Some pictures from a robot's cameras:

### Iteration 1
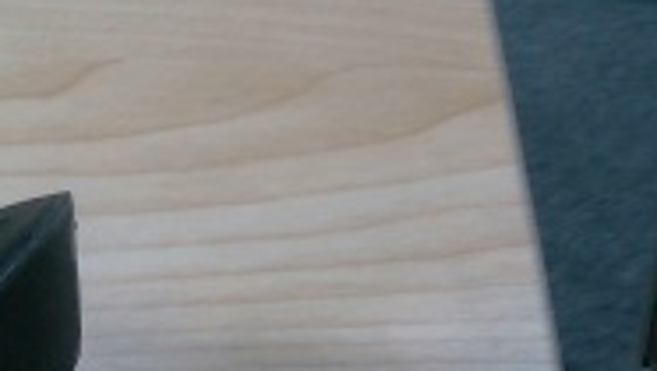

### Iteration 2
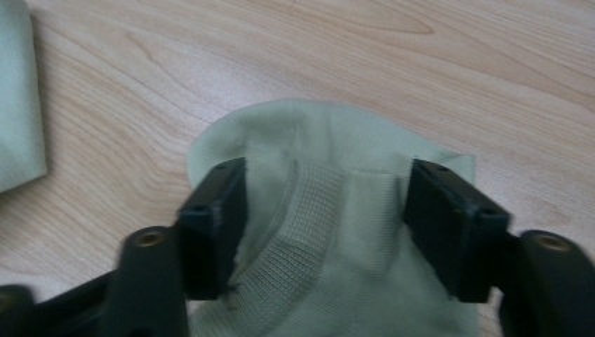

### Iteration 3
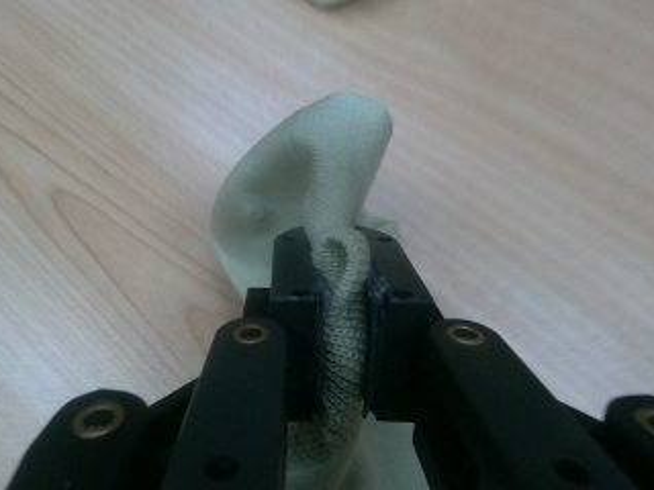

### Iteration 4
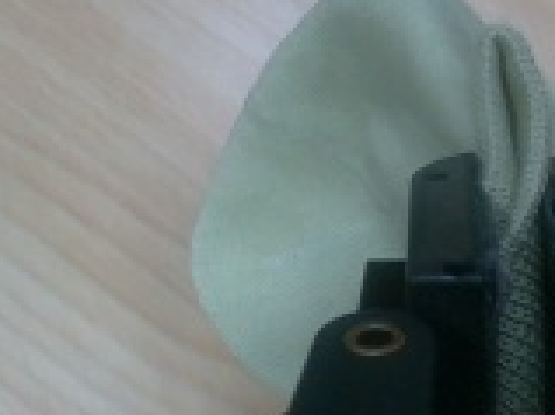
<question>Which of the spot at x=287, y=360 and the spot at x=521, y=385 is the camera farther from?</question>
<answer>the spot at x=287, y=360</answer>
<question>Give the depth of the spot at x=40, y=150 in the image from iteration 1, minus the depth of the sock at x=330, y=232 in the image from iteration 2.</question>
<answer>0.074 m</answer>
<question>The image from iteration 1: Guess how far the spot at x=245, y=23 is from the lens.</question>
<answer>about 0.193 m</answer>
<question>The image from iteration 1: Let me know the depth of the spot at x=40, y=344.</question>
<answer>about 0.083 m</answer>
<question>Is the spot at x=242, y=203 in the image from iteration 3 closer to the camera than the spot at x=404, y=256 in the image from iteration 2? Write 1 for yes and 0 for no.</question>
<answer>0</answer>
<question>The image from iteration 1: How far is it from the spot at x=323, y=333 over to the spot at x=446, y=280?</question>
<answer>about 0.026 m</answer>
